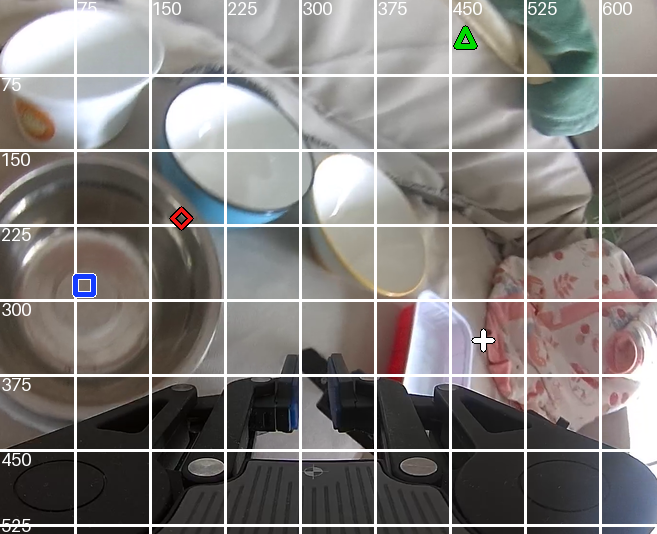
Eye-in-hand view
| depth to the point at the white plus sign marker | 549mm |
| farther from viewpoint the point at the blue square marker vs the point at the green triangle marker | the point at the green triangle marker |
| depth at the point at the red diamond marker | 231mm |
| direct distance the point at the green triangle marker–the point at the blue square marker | 553mm |
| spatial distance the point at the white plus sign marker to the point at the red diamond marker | 504mm |
